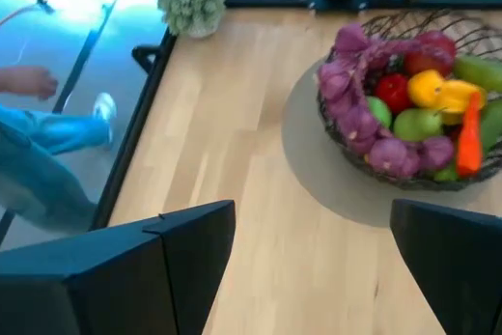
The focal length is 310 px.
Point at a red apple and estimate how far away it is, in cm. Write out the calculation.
Location: (394, 89)
Opposite edges: (388, 74), (397, 113)
Apparent span = √((397 - 388)² + (113 - 74)²) = 40 px
Actual span ≈ 6.7 cm
Depth = focal length × actual span / apparent span = 310 × 6.7 / 40 = 51.9 cm
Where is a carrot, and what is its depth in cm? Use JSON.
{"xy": [470, 137], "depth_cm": 42.1}
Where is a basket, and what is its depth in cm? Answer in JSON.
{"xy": [425, 94], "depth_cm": 44.9}
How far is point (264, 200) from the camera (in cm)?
53.1
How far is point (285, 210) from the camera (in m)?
0.52
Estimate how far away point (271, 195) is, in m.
0.53
